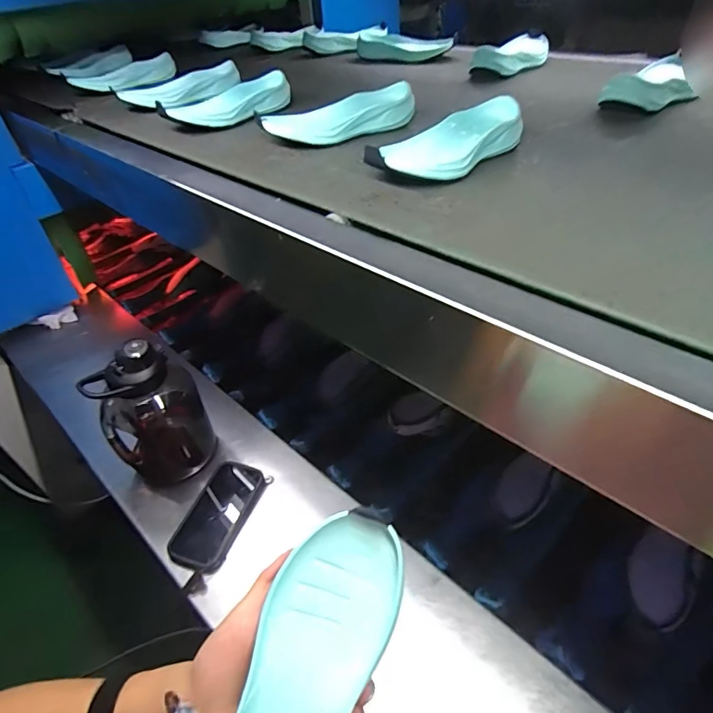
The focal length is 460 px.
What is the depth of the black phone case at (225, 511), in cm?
66.5
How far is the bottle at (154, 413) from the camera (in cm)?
69.8
